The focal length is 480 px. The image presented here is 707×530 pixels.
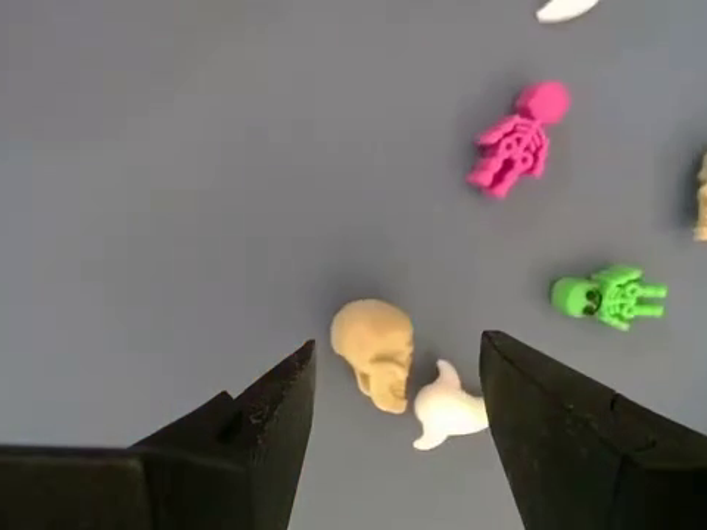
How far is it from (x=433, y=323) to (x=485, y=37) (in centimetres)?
8.4

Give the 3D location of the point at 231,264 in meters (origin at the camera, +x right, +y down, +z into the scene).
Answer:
(-0.034, 0.000, 0.133)

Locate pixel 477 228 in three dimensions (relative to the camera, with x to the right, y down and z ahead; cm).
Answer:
(3.7, -1.1, 14.5)

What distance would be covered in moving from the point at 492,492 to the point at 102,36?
18.1 cm

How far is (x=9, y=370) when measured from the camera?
0.127 metres

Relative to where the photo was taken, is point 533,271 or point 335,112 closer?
point 335,112

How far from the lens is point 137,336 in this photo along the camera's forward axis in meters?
0.132

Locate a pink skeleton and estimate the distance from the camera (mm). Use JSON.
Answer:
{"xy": [520, 136], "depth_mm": 132}

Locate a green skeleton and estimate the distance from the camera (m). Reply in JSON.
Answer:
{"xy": [610, 295], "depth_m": 0.145}

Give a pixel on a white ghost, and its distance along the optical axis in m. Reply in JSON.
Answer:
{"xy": [447, 412], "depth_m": 0.143}

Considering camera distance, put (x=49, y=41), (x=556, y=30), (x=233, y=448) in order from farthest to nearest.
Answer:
(x=556, y=30), (x=49, y=41), (x=233, y=448)

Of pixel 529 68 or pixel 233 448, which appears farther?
pixel 529 68

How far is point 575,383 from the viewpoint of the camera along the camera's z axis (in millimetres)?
76

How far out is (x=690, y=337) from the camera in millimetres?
168

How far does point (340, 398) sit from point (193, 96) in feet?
0.314

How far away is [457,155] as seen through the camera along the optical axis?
140mm

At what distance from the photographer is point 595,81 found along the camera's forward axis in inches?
5.67

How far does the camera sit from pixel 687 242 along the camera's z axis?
16.0cm

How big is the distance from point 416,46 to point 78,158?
9.5 cm

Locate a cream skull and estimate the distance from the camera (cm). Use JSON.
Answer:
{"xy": [373, 351], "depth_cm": 12.5}

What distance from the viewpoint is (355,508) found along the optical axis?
15.4cm
